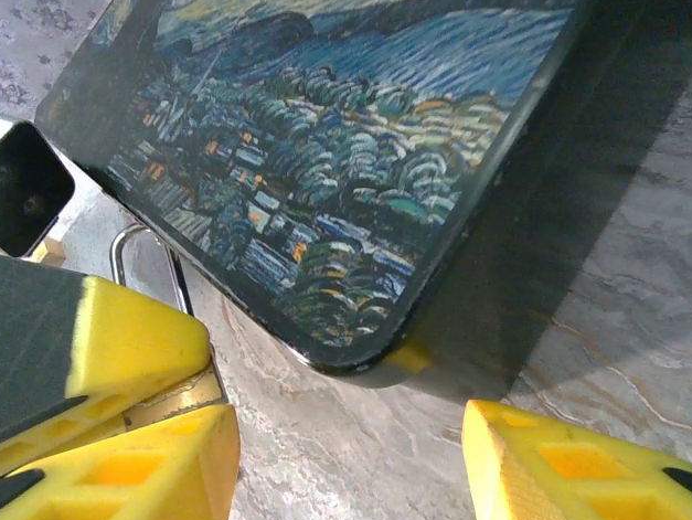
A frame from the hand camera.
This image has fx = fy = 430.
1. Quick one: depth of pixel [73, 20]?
~0.575 m
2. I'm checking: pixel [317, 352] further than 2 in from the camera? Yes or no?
yes
